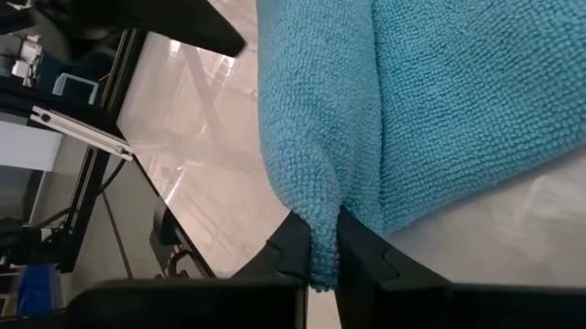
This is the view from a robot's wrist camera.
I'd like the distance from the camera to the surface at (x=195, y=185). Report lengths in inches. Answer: 10.3 in
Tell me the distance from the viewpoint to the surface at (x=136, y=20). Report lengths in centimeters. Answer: 14.2 cm
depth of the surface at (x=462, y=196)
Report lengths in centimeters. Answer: 11.5 cm
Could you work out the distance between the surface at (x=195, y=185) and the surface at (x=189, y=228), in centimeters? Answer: 3.7 cm
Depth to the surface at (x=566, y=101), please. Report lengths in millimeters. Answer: 97 mm
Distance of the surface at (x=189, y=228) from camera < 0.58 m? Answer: yep
